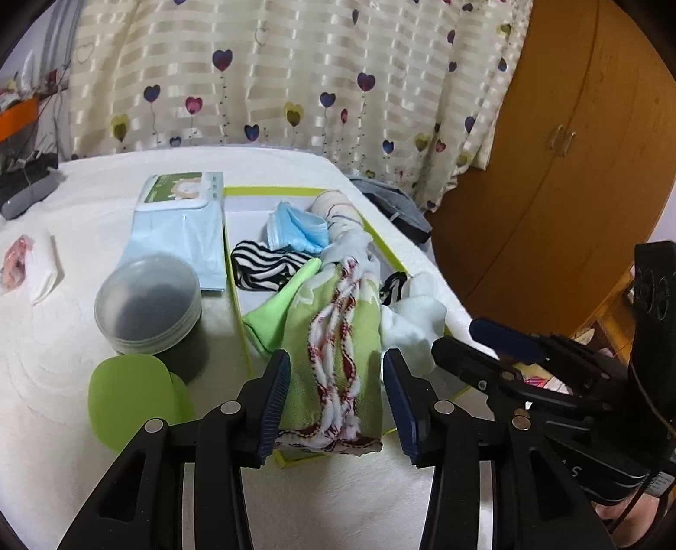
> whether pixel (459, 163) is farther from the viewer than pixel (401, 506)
Yep.
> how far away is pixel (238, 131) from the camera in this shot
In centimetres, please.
Roughly 59.7 centimetres.
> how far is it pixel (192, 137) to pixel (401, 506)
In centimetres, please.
Roughly 79.7 centimetres.
